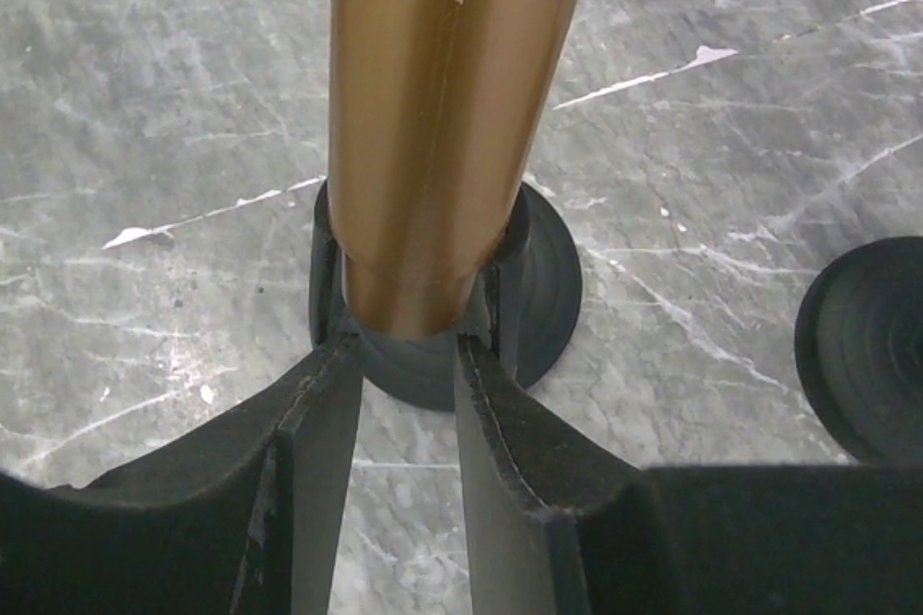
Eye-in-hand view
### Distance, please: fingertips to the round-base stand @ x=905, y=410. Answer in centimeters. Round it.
25 centimeters

